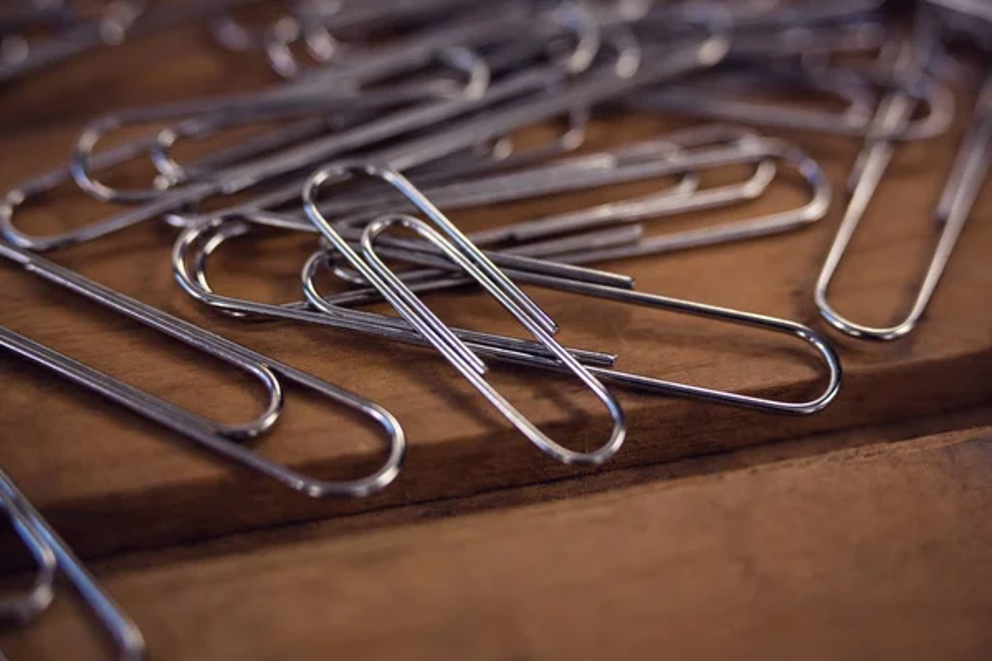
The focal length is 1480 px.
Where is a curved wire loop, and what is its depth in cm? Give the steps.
Position in the image: (701, 313)
Edge pixels: (305, 283), (840, 382)
Apparent span = √((840 - 305)² + (382 - 283)²) = 544 px
True span ≈ 2.6 cm
Distance from the camera = focal length × true span / apparent span = 1480 × 2.6 / 544 = 7.1 cm
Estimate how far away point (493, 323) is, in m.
0.073
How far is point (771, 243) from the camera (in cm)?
7.8
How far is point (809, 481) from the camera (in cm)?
6.6
